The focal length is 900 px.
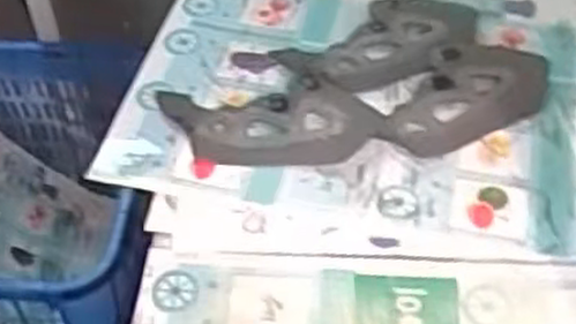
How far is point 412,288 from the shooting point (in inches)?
30.23

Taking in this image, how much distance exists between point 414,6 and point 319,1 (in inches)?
4.36

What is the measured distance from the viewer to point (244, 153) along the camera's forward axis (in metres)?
0.886

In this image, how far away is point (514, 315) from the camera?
2.457 ft

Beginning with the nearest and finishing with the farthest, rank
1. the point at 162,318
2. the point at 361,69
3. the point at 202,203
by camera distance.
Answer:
the point at 162,318 < the point at 202,203 < the point at 361,69

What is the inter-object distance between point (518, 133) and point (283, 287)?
11.62 inches

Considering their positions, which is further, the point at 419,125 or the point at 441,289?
the point at 419,125

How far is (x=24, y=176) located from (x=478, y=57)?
1080 mm

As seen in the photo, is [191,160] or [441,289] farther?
[191,160]

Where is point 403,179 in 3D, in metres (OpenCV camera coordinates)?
(0.109, 0.016, 0.851)

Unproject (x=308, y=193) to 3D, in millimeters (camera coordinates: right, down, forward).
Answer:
(19, 29, 839)

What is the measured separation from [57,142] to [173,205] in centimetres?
102.0

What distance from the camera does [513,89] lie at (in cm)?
92.9

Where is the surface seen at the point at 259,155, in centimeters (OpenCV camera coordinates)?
(-2.8, -0.7, 88.0)

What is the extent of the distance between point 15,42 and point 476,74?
946mm

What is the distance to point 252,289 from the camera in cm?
76.9

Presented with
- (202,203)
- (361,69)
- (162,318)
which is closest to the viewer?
(162,318)

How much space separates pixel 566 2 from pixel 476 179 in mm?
303

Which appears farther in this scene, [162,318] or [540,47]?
[540,47]

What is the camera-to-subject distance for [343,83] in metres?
0.942

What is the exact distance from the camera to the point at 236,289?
770 millimetres

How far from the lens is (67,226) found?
69.73 inches

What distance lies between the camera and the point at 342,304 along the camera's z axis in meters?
0.760
